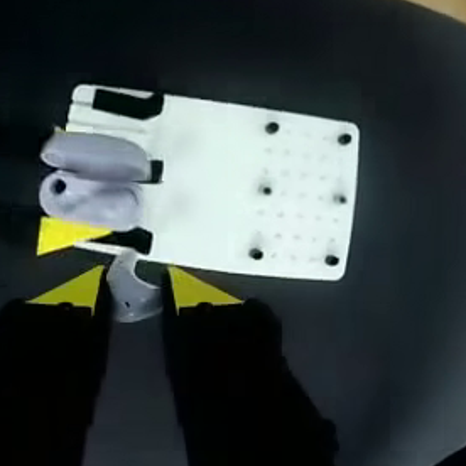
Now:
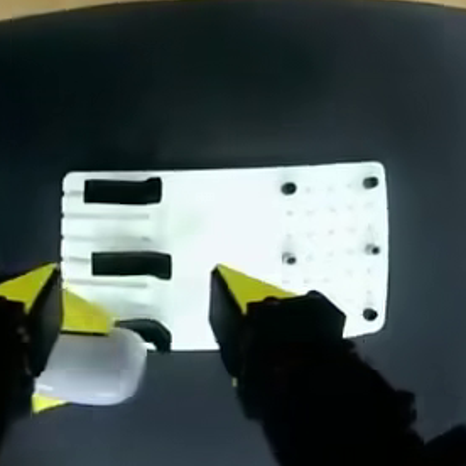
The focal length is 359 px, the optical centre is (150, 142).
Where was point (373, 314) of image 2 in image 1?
[335, 261]
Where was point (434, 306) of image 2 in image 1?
[393, 269]
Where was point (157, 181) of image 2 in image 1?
[160, 98]
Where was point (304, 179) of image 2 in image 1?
[286, 123]
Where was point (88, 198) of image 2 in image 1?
[96, 105]
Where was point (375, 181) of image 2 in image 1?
[349, 138]
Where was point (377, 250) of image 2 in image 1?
[344, 201]
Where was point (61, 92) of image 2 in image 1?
[83, 16]
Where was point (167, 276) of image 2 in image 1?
[158, 179]
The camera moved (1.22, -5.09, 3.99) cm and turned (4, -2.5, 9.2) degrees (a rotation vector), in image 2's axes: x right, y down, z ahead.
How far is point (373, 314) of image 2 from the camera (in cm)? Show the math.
In image 1: (335, 261)
Lens distortion: too large to triangulate
Estimated depth ≈ 25.1 cm
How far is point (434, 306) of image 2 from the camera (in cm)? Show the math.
In image 1: (393, 269)
Lens distortion: too large to triangulate
Estimated depth ≈ 24.2 cm
